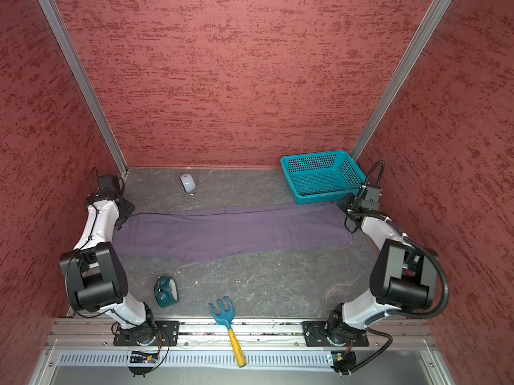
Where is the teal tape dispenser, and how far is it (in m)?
(166, 293), 0.764 m
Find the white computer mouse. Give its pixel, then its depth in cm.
(186, 179), 108.0 cm
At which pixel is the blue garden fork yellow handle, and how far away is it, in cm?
(226, 318), 76.6 cm
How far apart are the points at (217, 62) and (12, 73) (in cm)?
60.1
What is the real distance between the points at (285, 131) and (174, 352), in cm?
96.8
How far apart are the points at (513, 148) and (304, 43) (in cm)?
63.0
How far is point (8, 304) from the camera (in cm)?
60.4
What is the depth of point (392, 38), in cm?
80.2
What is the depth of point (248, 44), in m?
0.802
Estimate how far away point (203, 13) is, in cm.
73.6
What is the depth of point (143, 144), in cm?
115.6
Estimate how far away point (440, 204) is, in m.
0.731
